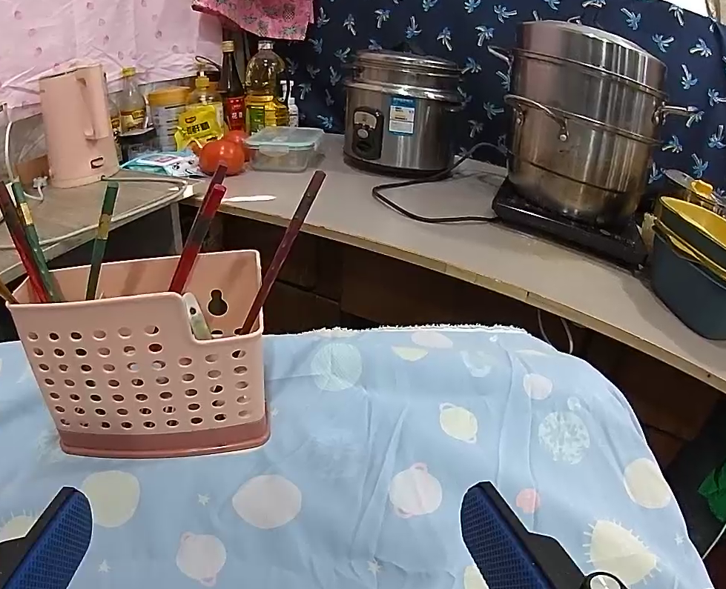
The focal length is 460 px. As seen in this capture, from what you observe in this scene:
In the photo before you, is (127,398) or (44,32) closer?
(127,398)

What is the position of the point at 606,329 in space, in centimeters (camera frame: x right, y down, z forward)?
(32.0, 3.3, 53.8)

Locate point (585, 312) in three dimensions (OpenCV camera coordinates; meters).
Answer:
(0.290, 0.013, 0.548)

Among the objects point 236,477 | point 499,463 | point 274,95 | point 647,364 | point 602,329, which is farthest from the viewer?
point 274,95

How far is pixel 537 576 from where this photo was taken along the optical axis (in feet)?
0.236

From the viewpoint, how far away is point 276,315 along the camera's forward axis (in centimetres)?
97.8

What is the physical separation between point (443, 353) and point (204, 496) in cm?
25.2

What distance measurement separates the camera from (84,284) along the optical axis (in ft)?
1.028

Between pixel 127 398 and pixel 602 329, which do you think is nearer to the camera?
pixel 127 398

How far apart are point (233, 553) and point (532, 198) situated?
0.711 metres

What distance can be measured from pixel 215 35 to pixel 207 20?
0.176ft

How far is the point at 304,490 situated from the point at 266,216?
50.4 cm

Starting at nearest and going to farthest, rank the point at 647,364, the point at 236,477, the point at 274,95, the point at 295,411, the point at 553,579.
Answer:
the point at 553,579 → the point at 236,477 → the point at 295,411 → the point at 647,364 → the point at 274,95

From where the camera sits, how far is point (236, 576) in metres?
0.247

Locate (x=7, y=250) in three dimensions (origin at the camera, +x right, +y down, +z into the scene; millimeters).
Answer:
(-503, -86, 518)

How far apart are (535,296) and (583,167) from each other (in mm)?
259

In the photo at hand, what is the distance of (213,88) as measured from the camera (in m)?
0.954

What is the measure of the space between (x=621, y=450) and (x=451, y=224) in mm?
468

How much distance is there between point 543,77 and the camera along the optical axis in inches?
25.16

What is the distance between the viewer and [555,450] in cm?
36.0

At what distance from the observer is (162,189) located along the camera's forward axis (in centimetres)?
72.4

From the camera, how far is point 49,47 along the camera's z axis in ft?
2.327

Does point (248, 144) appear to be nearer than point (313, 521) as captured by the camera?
No
